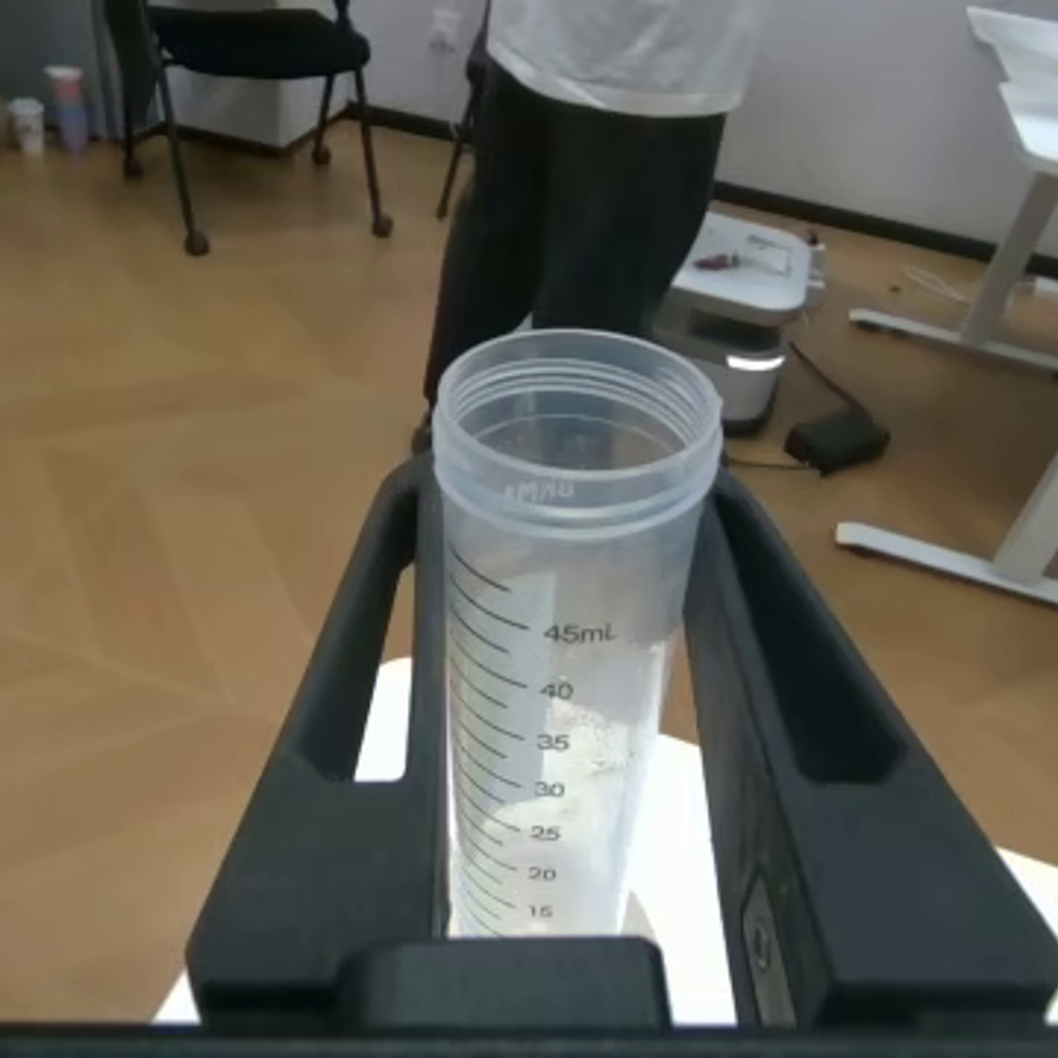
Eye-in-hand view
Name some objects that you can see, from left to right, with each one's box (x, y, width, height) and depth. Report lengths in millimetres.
1. paper cup: [9, 97, 35, 59], 2601 mm
2. paper cup: [44, 65, 41, 38], 2561 mm
3. paper cup: [56, 100, 32, 53], 2642 mm
4. white robot vacuum station: [652, 215, 171, 220], 1770 mm
5. black power adapter: [785, 409, 105, 67], 1869 mm

